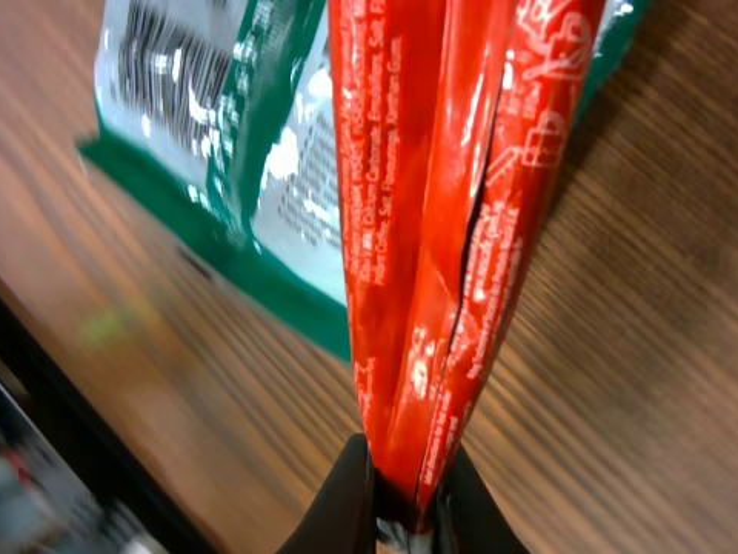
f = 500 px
1. Who is nearer to the camera, the surface at (206, 357) or the surface at (457, 268)?
surface at (457, 268)
2. depth of the surface at (317, 65)
Answer in centimetres.
11.7
3. Identify whichever of the surface at (735, 46) and the surface at (269, 385) lies farther from the camera.
surface at (269, 385)
4. Tell me how far it is between the surface at (206, 357) and the surface at (60, 96). Answer in centimetres.
11.8
5. How far back from the lens is the surface at (60, 96), in centimetres?
20.4
6. If I drew a straight line from the surface at (735, 46) to the surface at (457, 268), how long would it be, in centimetres?
6.9
